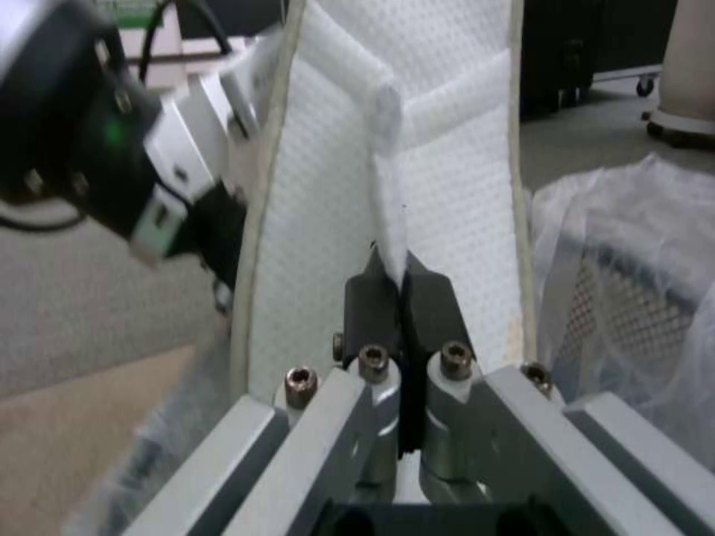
**Find the depth of pixel 649,133. In m, please.**
Around 1.60 meters.

**Pixel 533,121 — depth? In m, please.**
1.93 meters from the camera.

**Could you estimate how far pixel 26,505 is from the camera? In m, please.**
I'd estimate 0.50 meters.

**Which is farther away in this picture, pixel 591,119 or pixel 132,371?**
The farther one is pixel 591,119.

**how far away is pixel 591,119 from pixel 564,32
In m, please.**
Close to 0.37 meters.

**When you look at this photo, can you tell me which of the two, pixel 564,32 or pixel 148,312, is positioned farther away from the camera that took it?**
My answer is pixel 564,32.

